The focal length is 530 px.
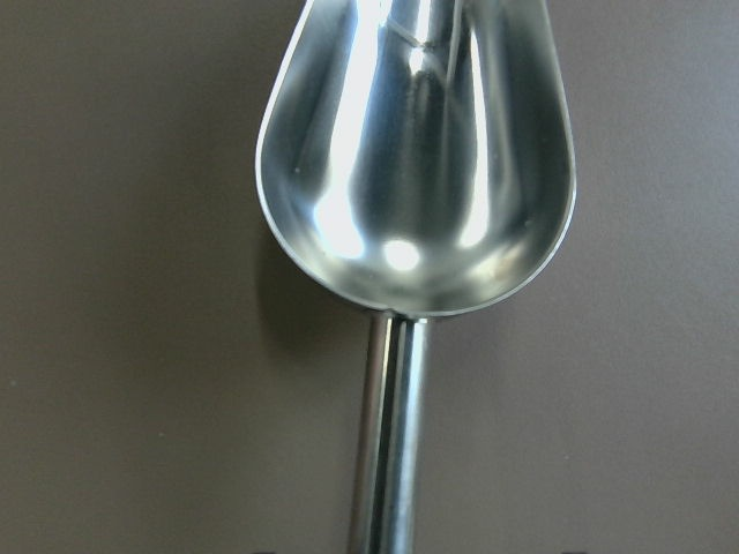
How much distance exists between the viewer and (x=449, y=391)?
0.198m

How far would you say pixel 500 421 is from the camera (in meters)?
0.199

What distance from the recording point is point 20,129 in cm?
19.6

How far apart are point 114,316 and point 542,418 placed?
6.36 inches

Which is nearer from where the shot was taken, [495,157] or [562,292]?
[495,157]

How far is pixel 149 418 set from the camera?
0.629 ft

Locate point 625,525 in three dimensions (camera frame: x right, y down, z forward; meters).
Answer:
(0.095, 0.093, 0.199)

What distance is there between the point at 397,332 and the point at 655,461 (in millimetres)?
125

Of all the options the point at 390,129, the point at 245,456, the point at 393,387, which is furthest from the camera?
the point at 245,456

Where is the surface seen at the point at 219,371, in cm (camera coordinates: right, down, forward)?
(-5.5, 3.5, 19.4)

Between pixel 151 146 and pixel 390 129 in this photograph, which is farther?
pixel 151 146

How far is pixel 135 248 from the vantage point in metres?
0.195

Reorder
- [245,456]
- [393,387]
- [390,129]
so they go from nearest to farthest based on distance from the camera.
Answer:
[393,387]
[390,129]
[245,456]

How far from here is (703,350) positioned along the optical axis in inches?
8.06

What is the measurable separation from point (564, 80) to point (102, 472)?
0.226 metres

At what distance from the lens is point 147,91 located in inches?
7.85

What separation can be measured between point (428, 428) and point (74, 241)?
5.77 inches

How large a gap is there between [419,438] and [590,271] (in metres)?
0.090

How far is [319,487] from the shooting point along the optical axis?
0.193 m

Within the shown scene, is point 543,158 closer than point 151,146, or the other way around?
point 543,158

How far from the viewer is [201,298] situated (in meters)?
0.196

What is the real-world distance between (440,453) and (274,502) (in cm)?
6.3

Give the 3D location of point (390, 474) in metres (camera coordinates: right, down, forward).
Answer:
(0.005, 0.053, 0.141)
